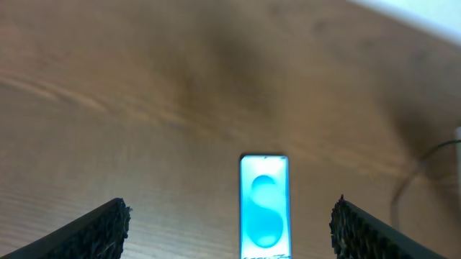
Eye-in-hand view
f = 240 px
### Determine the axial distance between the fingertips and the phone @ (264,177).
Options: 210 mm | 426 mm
210 mm

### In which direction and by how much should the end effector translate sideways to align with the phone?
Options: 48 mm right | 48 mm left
48 mm right

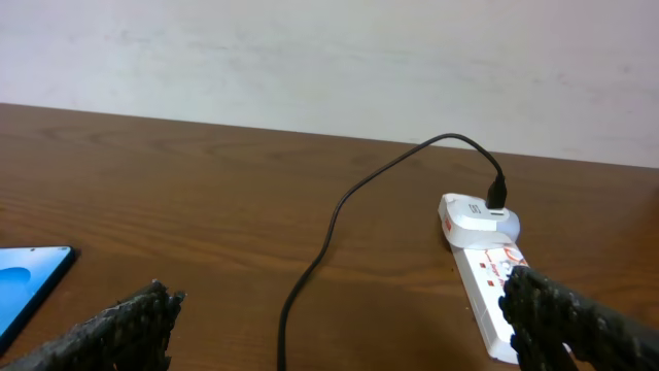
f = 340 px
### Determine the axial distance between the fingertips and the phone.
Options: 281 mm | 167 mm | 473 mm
167 mm

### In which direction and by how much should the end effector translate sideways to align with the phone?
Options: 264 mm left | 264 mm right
264 mm left

